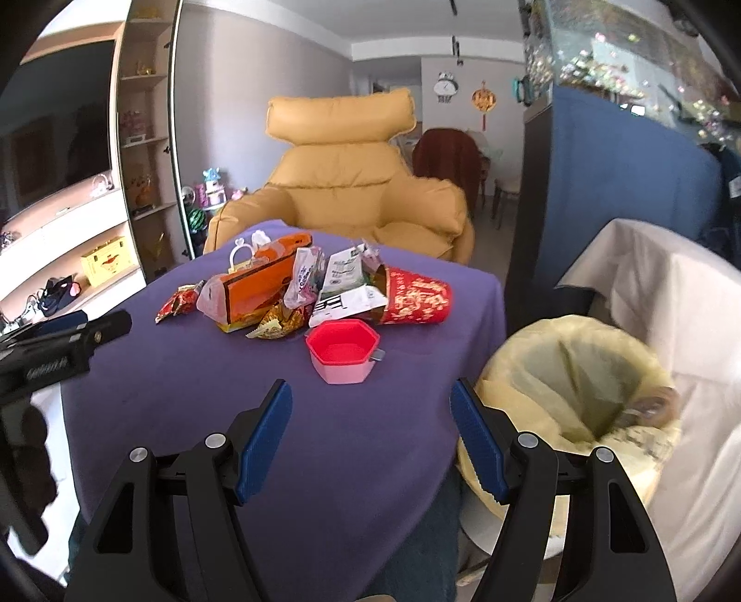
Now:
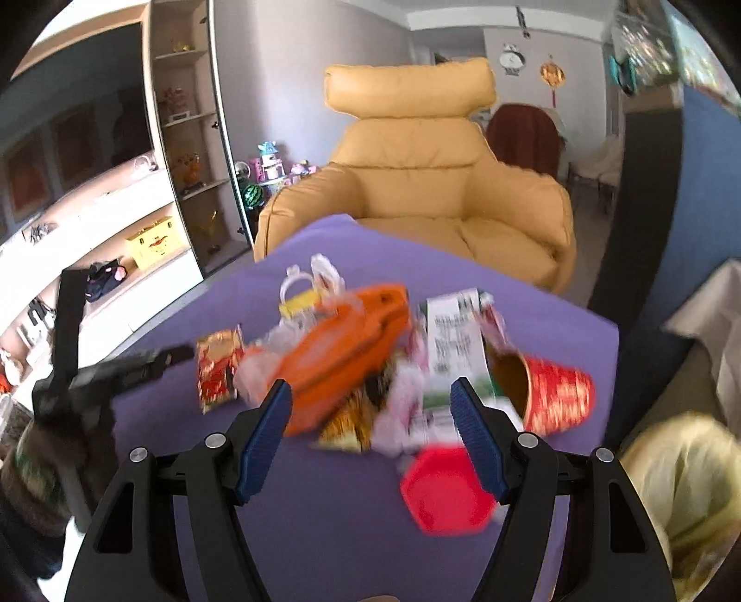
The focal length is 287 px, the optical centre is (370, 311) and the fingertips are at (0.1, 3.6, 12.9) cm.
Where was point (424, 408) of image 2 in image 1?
[322, 299]
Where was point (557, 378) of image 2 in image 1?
[413, 277]
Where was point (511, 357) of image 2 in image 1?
[380, 268]
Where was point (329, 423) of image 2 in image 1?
[260, 320]
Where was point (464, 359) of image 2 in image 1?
[350, 276]
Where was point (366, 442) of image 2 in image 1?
[286, 327]
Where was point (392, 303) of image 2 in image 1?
[301, 242]
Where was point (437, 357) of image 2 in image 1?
[332, 277]
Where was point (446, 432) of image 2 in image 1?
[337, 310]
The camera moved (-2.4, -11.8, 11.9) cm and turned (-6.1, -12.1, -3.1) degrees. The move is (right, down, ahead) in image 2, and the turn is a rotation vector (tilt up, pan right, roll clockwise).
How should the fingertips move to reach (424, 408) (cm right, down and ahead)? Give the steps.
In image 1: (322, 299)
Lens distortion: small
Corrected for the turn = (322, 299) rotated by (6.1, 12.1, 3.1) degrees = (384, 267)
Shift in y = 267 - 408 = -141 px
Pixels from centre = 267 - 311 = -44 px
Depth = (focal length · move down - pixels from centre · move ahead) / shift = (287 · (-11.8) - (-44) · 11.9) / (-141) = (-3386.6 - (-523.6)) / (-141) = -2863 / (-141) = 20.3 cm
Right of the camera ≈ 4.0 cm
Down from the camera ≈ 7.3 cm
From the fingertips = (right, down, depth) - fingertips = (4.0, 7.3, 20.3) - (0.1, 3.6, 12.9) = (3.9, 3.7, 7.4) cm
Between the fingers? no
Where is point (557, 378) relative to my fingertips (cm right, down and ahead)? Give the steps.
In image 1: (413, 277)
Lens distortion: too large to triangulate
Depth by eye ≈ 18.0 cm
Right of the camera ≈ 14.1 cm
Down from the camera ≈ 5.0 cm
From the fingertips = (right, down, depth) - fingertips = (14.1, 5.0, 18.0) - (0.1, 3.6, 12.9) = (14.0, 1.4, 5.1) cm
Between the fingers? no
